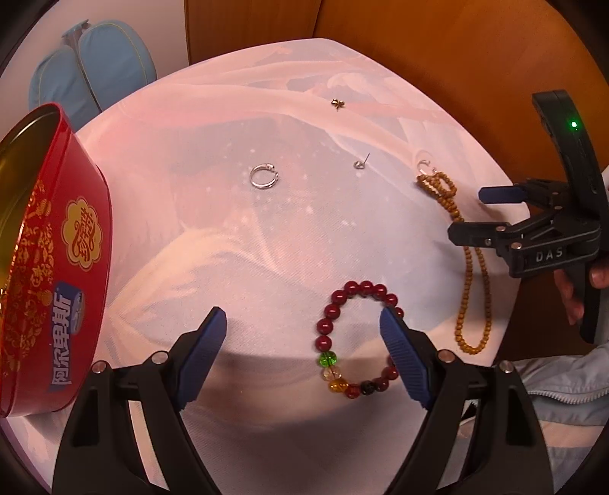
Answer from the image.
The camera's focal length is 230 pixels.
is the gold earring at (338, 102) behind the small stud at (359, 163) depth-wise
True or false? true
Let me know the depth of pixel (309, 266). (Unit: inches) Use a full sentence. Seen from the camera, pixel (309, 266) lies at a depth of 6 in.
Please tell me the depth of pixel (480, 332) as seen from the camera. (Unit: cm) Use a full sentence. From the viewpoint of this photo, pixel (480, 332) is 15 cm away.
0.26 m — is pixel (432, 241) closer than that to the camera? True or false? true
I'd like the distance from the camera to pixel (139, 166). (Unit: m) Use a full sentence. In this image, the depth of pixel (139, 166) is roughly 0.15 m.
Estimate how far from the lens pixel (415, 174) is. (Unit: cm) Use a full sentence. The range from the camera to pixel (415, 174) is 20 cm.
